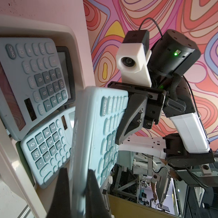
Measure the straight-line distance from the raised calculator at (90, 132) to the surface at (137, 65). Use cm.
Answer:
13.8cm
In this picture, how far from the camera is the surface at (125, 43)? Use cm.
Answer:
18.8cm
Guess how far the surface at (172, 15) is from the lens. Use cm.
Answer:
58.6cm
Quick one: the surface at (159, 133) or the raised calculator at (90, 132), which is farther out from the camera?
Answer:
The surface at (159, 133)
